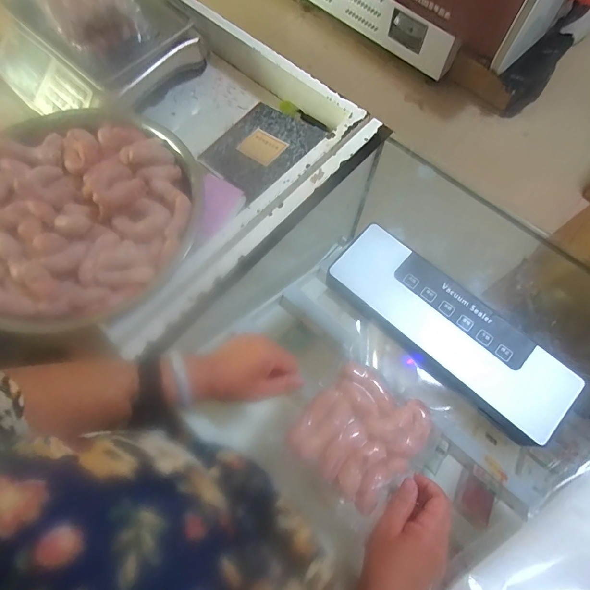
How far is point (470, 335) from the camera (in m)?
0.482
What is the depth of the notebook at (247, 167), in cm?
69.6
